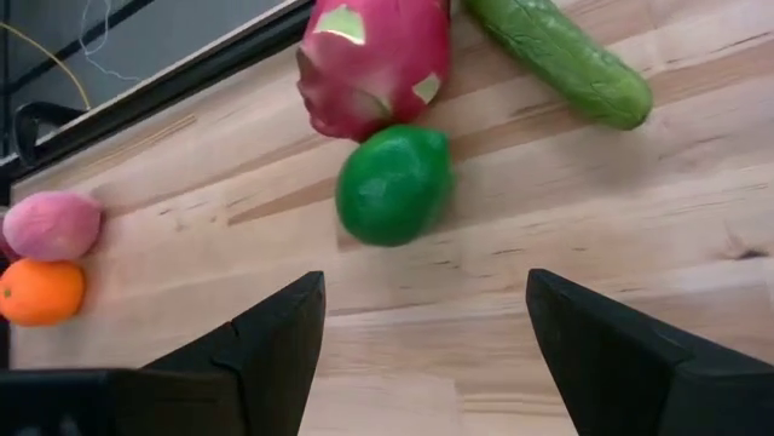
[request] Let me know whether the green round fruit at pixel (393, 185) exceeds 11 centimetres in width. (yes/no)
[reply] no
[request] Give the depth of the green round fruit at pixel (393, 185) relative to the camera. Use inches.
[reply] About 9 inches from the camera.
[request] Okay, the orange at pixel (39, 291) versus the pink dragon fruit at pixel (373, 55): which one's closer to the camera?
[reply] the pink dragon fruit
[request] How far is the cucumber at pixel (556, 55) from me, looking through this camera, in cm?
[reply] It's 22 centimetres away.
